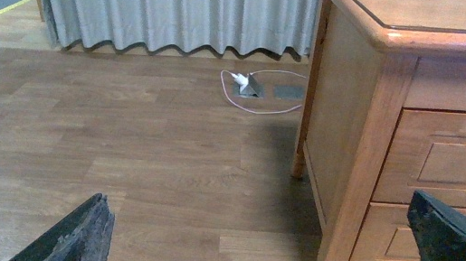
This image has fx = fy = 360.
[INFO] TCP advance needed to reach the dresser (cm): 30.6
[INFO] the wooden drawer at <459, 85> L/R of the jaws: right
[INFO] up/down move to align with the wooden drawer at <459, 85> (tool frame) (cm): 8.6 down
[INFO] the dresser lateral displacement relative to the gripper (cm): 21.0 right
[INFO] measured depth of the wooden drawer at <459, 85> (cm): 40.5
